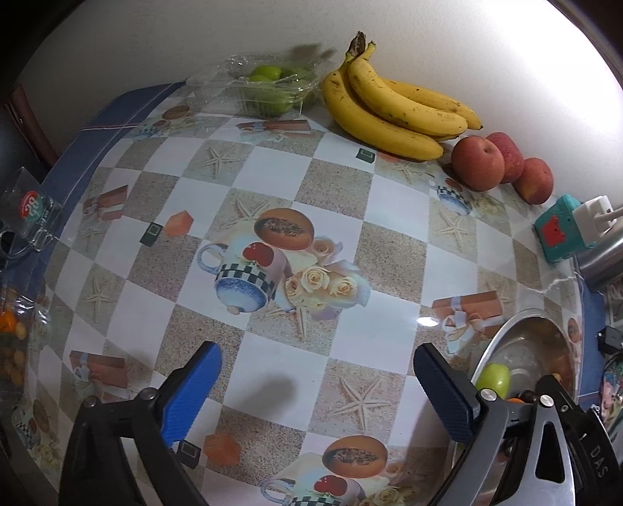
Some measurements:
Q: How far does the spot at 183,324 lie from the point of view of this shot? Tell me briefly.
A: 6.6 in or so.
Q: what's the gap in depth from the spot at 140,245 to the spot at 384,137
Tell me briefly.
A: Around 1.7 in, I think.
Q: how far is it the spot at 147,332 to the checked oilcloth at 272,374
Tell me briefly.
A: About 4.5 in.
